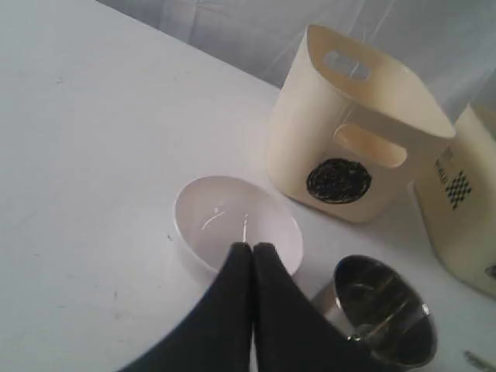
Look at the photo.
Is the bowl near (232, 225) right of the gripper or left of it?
Left.
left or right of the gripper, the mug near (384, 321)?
Right.
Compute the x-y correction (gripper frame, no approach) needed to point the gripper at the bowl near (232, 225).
1.6cm to the left, 10.6cm down.
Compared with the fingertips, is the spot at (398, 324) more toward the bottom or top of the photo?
Bottom.
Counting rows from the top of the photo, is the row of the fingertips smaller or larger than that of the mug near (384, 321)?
Smaller.
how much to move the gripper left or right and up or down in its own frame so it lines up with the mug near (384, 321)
9.9cm to the right, 13.2cm down.
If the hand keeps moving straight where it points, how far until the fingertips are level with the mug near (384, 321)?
12.5cm.
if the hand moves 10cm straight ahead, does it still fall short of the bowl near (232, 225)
Yes.
